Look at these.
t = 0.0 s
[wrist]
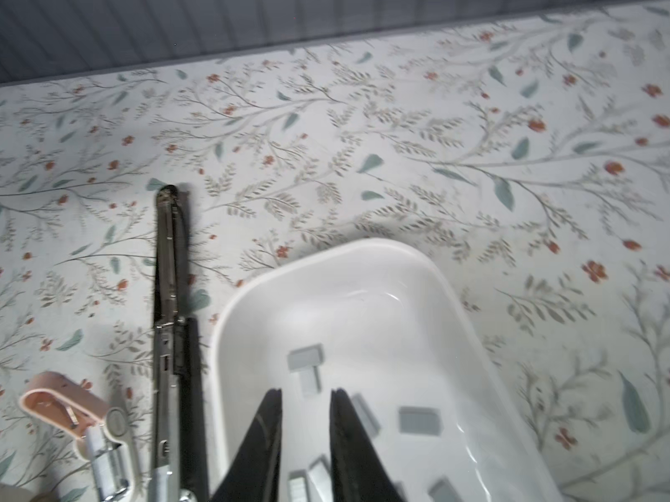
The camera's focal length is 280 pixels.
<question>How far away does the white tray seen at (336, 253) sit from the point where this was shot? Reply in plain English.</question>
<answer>That's 0.203 m.</answer>
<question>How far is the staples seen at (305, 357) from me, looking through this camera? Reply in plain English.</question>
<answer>Maybe 0.232 m.</answer>
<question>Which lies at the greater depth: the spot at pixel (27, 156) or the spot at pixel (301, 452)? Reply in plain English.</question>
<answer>The spot at pixel (27, 156) lies farther out.</answer>
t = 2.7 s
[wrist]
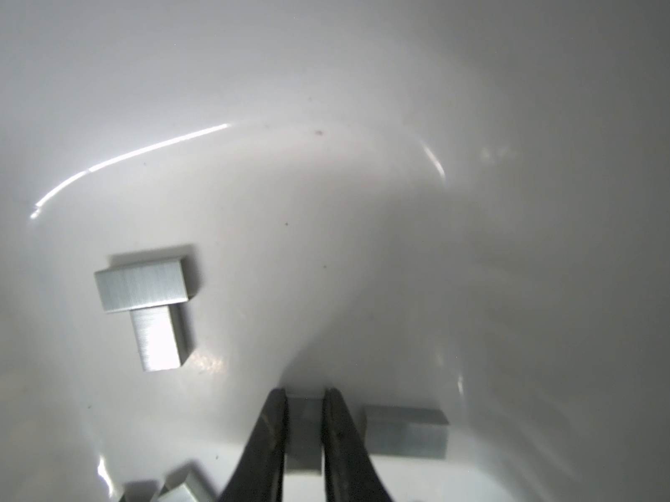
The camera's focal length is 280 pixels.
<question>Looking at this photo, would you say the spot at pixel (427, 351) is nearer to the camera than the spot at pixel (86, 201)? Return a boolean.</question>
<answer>false</answer>
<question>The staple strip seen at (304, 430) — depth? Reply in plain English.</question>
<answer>About 0.090 m.</answer>
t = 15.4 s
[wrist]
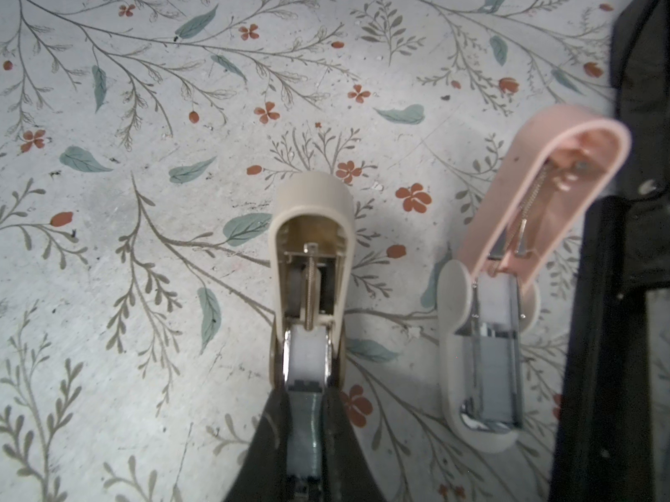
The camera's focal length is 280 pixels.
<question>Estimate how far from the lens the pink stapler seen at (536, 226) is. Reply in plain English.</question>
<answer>Maybe 0.107 m.</answer>
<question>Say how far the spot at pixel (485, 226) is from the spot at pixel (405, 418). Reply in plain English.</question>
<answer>I'd say 0.078 m.</answer>
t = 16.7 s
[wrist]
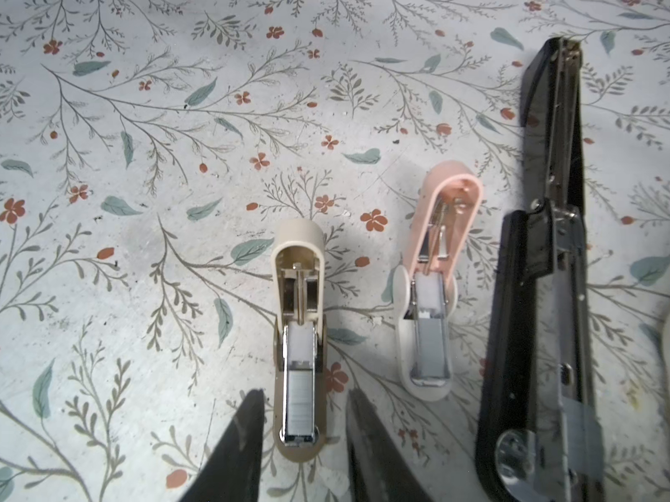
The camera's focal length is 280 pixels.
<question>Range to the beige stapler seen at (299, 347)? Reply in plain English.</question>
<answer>It's 0.145 m away.</answer>
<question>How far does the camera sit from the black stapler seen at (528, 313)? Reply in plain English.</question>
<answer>It's about 0.166 m away.</answer>
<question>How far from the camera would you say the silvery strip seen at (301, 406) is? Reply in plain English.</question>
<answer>Around 0.140 m.</answer>
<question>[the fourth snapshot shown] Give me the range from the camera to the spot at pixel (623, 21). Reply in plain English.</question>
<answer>I'd estimate 0.279 m.</answer>
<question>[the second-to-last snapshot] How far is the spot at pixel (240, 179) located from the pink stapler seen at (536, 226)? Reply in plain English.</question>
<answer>I'd say 0.130 m.</answer>
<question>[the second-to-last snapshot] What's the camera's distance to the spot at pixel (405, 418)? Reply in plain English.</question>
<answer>I'd estimate 0.120 m.</answer>
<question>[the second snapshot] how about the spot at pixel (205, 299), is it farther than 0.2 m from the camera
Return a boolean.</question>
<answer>false</answer>
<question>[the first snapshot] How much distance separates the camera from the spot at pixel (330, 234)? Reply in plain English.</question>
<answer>0.284 m, roughly.</answer>
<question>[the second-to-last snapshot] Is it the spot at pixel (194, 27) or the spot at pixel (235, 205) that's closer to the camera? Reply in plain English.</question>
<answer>Looks like the spot at pixel (235, 205).</answer>
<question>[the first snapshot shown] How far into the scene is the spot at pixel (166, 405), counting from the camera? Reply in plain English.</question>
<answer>0.203 m, roughly.</answer>
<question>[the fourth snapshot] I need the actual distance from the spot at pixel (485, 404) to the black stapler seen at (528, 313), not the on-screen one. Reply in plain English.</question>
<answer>I'd say 0.052 m.</answer>
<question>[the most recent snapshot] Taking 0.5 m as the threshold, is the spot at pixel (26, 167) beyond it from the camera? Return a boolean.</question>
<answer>false</answer>
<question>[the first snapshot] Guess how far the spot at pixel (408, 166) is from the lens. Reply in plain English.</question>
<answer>Around 0.309 m.</answer>
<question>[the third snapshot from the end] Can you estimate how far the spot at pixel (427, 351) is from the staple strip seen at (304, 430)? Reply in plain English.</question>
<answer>About 0.046 m apart.</answer>
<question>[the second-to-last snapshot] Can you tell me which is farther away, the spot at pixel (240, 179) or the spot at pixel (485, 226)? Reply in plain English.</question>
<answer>The spot at pixel (240, 179).</answer>
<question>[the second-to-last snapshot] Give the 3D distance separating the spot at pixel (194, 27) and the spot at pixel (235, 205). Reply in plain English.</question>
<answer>I get 0.127 m.</answer>
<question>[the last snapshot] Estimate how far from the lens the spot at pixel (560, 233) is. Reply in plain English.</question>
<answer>It's about 0.171 m away.</answer>
